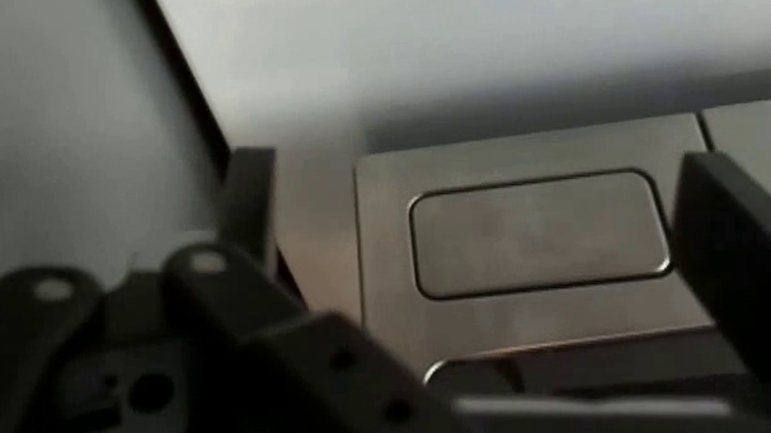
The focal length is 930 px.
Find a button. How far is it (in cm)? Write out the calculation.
Position in the image: (540, 233)
Opposite edges: (532, 181), (544, 289)
Size in the image = √((544 − 532)² + (289 − 181)²) = 109 px
Real size ≈ 3.0 cm
Depth = focal length × real size / size in the image = 930 × 3.0 / 109 = 25.6 cm
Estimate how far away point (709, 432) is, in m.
0.090
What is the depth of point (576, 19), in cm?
26.5
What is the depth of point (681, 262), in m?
0.157
